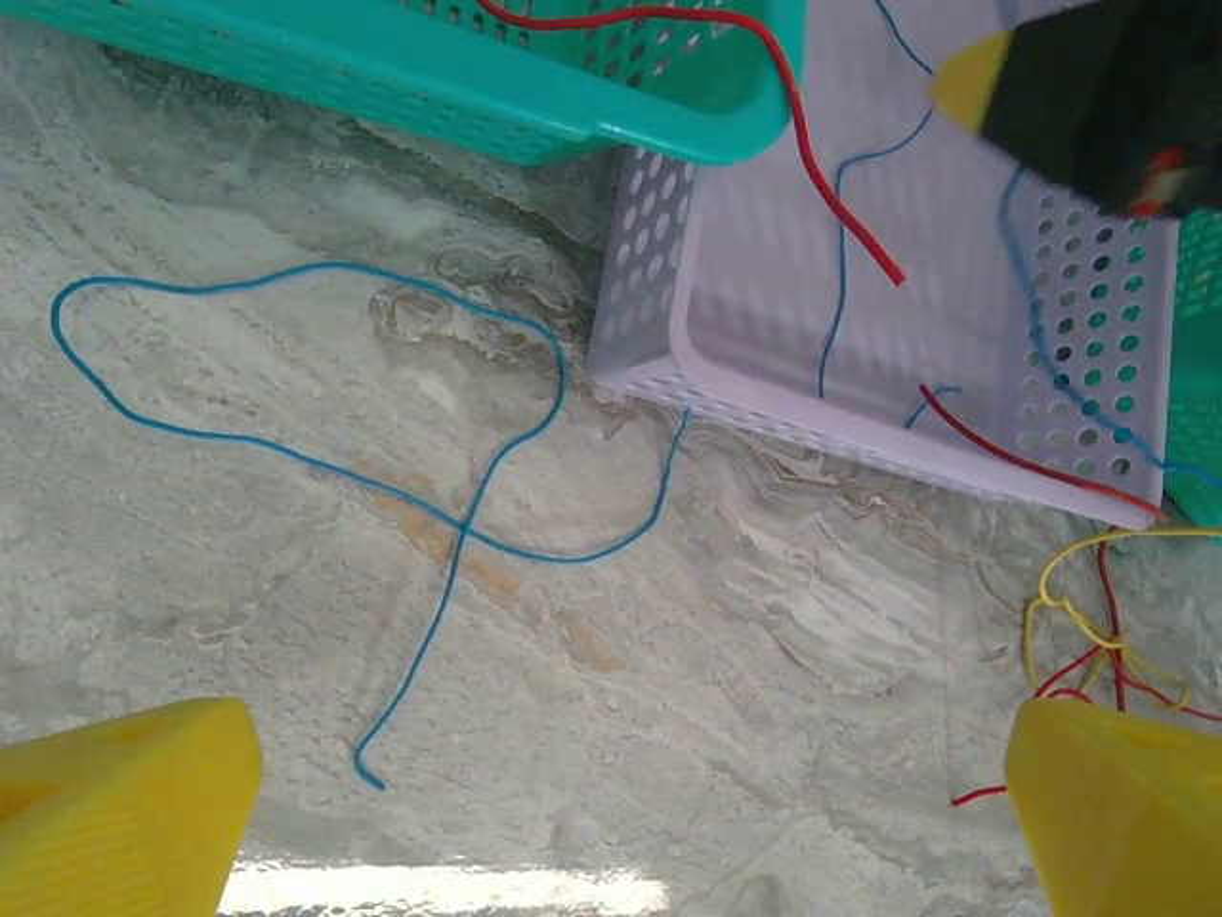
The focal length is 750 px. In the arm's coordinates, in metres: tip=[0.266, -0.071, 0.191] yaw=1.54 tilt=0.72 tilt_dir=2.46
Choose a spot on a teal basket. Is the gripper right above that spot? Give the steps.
Teal basket: at (337, 52)
Spot straight below the gripper: (382, 616)
Offset right in the image ≈ -0.032 m
Offset up in the image ≈ 0.127 m
Image right, in the arm's axes = (cos(yaw), sin(yaw)) = (cos(1.54), sin(1.54)) = (0.031, 1.000)
Image up, in the arm's axes = (-sin(yaw), cos(yaw)) = (-1.000, 0.031)
Move = offset right * image right + offset up * image up = -0.032 * (0.031, 1.000) + 0.127 * (-1.000, 0.031) = (-0.128, -0.028) m
New position = tip + move = (0.266, -0.071) + (-0.128, -0.028) = (0.138, -0.099) m
Length of the move = sqrt((-0.128)^2 + (-0.028)^2) = 0.131 m
Lined up (within 0.02 m)? 0.131 >= 0.02, so no
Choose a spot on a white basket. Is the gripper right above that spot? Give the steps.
White basket: at (722, 276)
Spot straight below the gripper: (382, 616)
Offset right in the image ≈ 0.135 m
Offset up in the image ≈ 0.138 m
Image right, in the arm's axes = (cos(yaw), sin(yaw)) = (cos(1.54), sin(1.54)) = (0.031, 1.000)
Image up, in the arm's axes = (-sin(yaw), cos(yaw)) = (-1.000, 0.031)
Move = offset right * image right + offset up * image up = 0.135 * (0.031, 1.000) + 0.138 * (-1.000, 0.031) = (-0.134, 0.139) m
New position = tip + move = (0.266, -0.071) + (-0.134, 0.139) = (0.132, 0.068) m
Length of the move = sqrt((-0.134)^2 + 0.139^2) = 0.193 m
Lined up (within 0.02 m)? 0.193 >= 0.02, so no
